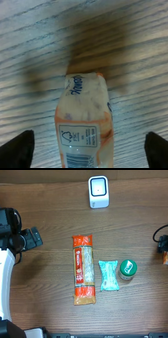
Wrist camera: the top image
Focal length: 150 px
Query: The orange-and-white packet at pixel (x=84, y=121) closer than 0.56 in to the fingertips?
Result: no
